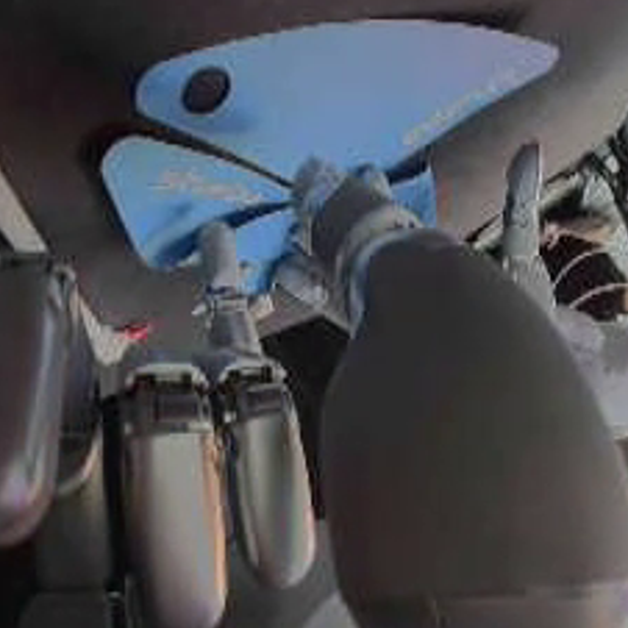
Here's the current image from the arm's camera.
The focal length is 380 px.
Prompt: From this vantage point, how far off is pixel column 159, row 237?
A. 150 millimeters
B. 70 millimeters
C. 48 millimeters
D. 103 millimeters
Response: A

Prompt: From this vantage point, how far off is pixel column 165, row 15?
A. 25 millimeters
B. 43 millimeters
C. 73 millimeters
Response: C

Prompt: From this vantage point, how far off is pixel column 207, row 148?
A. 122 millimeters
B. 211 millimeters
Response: A

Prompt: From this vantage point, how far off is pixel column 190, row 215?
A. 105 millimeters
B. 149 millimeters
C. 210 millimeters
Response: B

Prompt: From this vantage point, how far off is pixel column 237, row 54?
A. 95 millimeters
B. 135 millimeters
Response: A

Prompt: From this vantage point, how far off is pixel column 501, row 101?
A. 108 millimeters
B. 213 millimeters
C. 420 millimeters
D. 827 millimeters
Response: B

